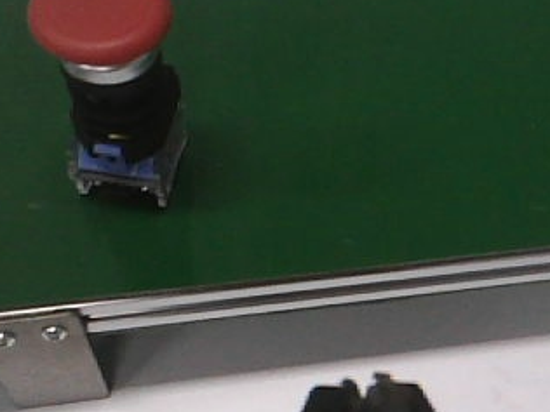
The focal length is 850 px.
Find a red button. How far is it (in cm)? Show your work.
Position in the image: (101, 13)
Opposite edges: (28, 14), (171, 14)
Apparent span = 171 - 28 = 143 px
Actual span ~ 3.8 cm
Depth = focal length * actual span / apparent span = 850 * 3.8 / 143 = 22.6 cm
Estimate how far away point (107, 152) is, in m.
0.270
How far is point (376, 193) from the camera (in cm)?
30.5
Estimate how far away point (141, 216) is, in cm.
29.1
